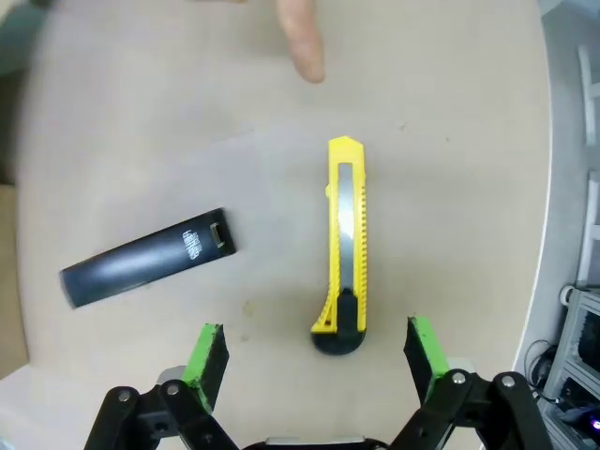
Which object lies further away from the lens, pixel (90, 345) or pixel (472, 52)? pixel (90, 345)
Can you estimate how far pixel (90, 345) is from pixel (42, 219)? Measure in inches. Number only. 4.6
How far would I have to move to get from pixel (472, 52) to pixel (22, 184) in a straight line? Measure in inches. Number only. 15.6
How far does pixel (42, 219) lie from the point of view of this shot? Measure in inches. Number only. 9.3
From this vantage point, how far off is pixel (427, 144)? Measure in inches. Number only. 8.5
Tell me the distance between the camera and pixel (464, 176). Measure in inches. Number only. 8.6
